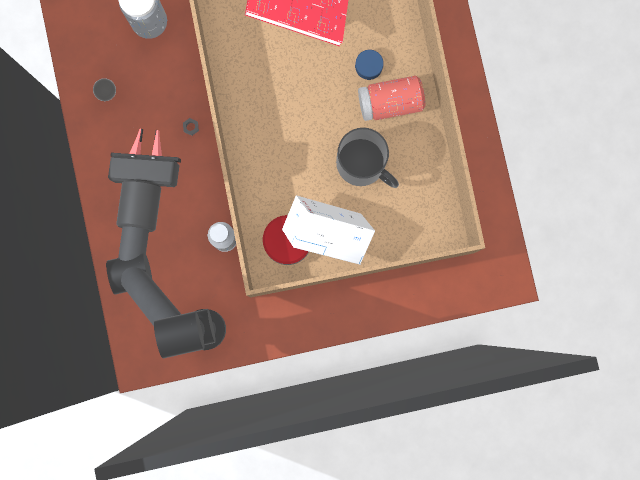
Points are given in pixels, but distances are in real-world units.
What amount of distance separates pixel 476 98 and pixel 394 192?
0.22 meters

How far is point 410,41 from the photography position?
6.154 ft

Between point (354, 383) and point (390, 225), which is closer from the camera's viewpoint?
point (390, 225)

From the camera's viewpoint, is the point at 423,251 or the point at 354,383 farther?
the point at 354,383

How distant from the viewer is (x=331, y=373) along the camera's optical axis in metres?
2.71

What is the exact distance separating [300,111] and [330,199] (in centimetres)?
16.6

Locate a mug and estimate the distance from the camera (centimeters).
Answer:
[364,158], 185.4 centimeters

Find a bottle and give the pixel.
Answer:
(222, 236)

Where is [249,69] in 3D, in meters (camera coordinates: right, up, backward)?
(-0.125, 0.303, -1.870)

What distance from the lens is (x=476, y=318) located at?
2719mm

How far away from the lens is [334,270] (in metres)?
1.84

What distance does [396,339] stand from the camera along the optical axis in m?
2.71

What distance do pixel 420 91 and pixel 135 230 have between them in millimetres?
550

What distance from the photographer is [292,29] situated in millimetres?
1760

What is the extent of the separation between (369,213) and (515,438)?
1.09 meters

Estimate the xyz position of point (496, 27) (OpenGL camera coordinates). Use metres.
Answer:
(0.467, 0.562, -2.783)

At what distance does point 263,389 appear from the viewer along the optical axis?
270.1 centimetres

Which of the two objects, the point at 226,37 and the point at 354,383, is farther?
the point at 354,383

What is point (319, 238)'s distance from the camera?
173.5cm
